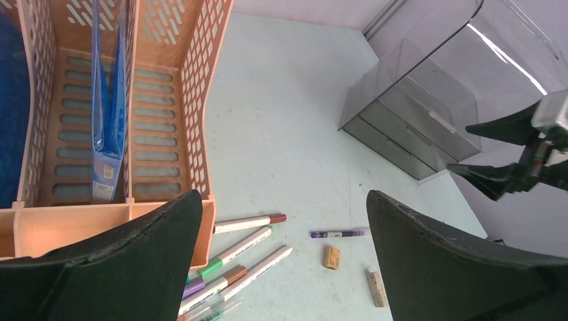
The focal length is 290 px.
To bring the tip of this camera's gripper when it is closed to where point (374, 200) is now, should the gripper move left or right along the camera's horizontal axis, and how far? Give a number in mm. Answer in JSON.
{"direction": "right", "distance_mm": 43}

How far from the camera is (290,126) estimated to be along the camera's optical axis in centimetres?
55.8

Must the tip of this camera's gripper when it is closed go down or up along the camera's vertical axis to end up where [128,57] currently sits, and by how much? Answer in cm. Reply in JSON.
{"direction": "up", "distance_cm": 12.3}

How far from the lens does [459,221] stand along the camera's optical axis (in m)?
0.71

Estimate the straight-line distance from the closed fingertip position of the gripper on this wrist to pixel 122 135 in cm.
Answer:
15.0

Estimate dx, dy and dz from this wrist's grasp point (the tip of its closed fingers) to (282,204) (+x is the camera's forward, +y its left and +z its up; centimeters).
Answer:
(31.9, 0.3, -5.3)

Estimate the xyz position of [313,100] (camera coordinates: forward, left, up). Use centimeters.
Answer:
(63.1, -6.1, 13.4)

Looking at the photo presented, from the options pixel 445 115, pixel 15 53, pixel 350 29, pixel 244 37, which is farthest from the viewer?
pixel 350 29

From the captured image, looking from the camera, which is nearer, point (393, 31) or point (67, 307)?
point (67, 307)

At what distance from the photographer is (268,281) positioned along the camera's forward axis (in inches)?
15.70

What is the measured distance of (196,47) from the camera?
0.38m

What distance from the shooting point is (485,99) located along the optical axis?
574mm

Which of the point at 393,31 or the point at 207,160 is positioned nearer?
the point at 207,160

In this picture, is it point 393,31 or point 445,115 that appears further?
point 393,31

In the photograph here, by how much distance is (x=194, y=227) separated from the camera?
13.9 centimetres

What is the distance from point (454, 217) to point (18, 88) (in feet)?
2.77

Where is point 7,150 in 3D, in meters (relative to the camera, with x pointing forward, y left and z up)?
(0.285, 0.278, 0.011)

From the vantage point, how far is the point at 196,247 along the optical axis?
34.3cm

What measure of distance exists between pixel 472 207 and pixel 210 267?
77.7 centimetres

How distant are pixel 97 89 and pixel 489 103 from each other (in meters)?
0.66

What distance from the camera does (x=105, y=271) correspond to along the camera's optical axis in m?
0.07

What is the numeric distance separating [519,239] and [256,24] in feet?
2.81

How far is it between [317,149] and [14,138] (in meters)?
0.44

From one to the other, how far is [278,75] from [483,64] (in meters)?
0.38

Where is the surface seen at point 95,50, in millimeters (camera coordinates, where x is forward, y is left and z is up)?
(258, 172, 101)

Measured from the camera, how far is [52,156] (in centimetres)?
33.0

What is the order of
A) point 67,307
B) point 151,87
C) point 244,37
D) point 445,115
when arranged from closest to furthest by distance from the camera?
point 67,307 → point 151,87 → point 445,115 → point 244,37
